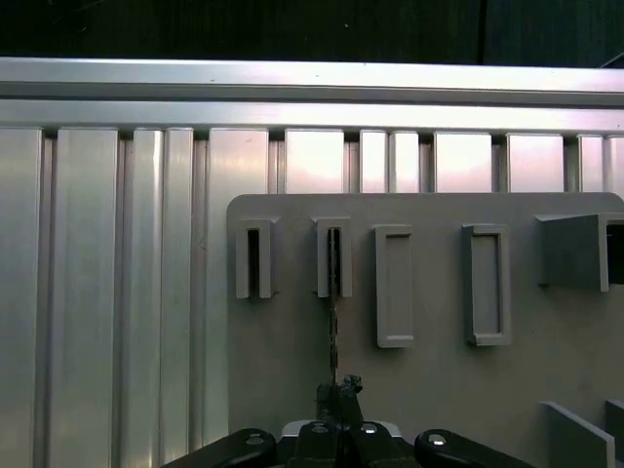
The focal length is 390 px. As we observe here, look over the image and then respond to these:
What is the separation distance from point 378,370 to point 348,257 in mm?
64

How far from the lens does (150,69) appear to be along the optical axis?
199mm

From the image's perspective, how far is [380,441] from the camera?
11.0cm

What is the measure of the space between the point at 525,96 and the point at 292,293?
16.3 centimetres

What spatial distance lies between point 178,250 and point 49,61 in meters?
0.119

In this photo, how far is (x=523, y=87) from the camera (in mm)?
205

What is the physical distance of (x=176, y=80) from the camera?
19.9 centimetres

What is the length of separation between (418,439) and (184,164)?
0.163 metres

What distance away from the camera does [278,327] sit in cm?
19.3

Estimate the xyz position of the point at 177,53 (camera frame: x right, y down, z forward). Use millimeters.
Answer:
(-352, -494, 1017)

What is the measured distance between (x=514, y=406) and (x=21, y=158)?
0.927 ft

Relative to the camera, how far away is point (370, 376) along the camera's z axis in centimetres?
19.4

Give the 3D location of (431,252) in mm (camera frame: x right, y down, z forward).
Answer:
(61, 6, 196)

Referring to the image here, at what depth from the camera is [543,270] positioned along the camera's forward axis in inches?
7.64

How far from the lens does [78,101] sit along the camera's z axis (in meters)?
0.198

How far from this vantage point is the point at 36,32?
1018 mm

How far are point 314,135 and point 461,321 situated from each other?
12.2cm

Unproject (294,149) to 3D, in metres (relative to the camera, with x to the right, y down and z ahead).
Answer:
(-0.008, -0.047, 0.201)
